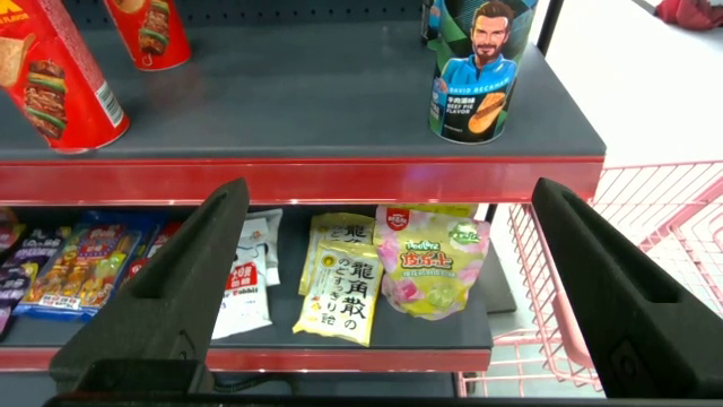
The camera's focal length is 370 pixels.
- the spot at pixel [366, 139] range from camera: 31.7 cm
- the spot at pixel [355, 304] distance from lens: 67.7 cm
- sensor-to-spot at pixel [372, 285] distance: 70.8 cm
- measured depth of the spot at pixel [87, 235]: 77.2 cm
